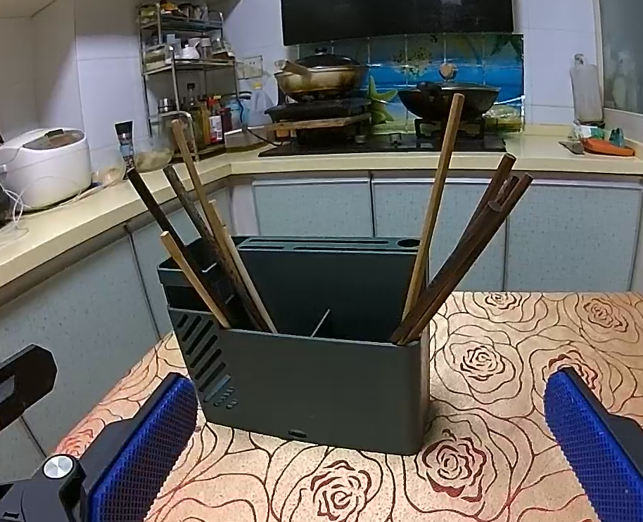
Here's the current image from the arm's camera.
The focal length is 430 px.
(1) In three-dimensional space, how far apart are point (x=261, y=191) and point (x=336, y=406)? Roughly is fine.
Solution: 1015 millimeters
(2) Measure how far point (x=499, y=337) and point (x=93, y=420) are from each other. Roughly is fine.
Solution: 462 millimeters
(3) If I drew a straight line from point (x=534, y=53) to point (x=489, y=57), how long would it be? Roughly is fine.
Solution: 170 millimeters
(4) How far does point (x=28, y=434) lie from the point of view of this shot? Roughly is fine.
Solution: 626 millimeters
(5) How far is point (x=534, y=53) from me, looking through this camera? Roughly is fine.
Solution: 1302 millimeters
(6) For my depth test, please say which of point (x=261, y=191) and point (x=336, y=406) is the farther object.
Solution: point (x=261, y=191)
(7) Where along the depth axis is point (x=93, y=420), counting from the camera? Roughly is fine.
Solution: 395 millimeters
